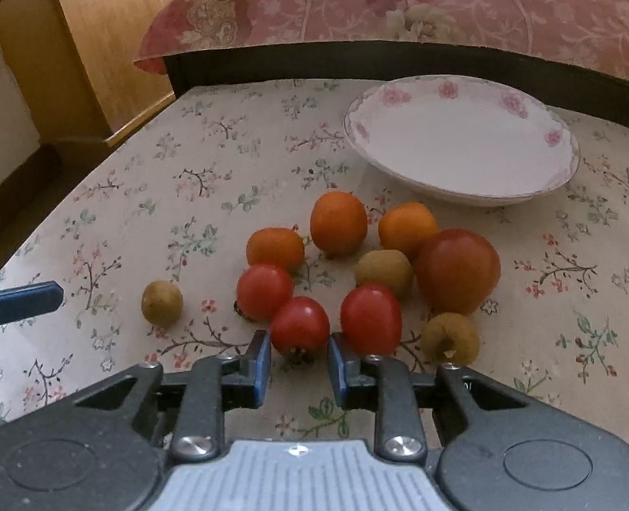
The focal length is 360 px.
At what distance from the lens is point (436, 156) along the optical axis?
255 mm

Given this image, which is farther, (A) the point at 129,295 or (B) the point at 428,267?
(A) the point at 129,295

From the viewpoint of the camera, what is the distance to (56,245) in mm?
254

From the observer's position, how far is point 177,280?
21.5 cm

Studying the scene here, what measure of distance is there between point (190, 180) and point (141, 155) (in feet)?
0.319

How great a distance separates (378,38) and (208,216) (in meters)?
0.260

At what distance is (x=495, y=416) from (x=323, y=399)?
0.346 feet

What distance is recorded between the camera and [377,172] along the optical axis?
26.1 cm

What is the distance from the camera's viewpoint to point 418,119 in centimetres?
28.6

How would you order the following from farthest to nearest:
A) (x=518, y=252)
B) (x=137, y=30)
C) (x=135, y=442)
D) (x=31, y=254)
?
(x=137, y=30) > (x=31, y=254) > (x=518, y=252) > (x=135, y=442)

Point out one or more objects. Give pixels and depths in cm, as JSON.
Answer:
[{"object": "smooth round red tomato", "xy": [300, 326], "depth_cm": 13.9}]

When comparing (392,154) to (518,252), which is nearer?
(518,252)

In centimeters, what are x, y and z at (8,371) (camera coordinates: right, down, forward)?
(-21.8, 8.3, 17.5)

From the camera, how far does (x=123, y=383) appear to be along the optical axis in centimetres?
7.7

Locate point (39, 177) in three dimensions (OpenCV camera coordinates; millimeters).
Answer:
(-911, -263, 905)

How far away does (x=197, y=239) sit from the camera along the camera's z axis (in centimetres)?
23.8

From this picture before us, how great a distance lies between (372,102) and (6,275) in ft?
1.209

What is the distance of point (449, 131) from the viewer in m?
0.272
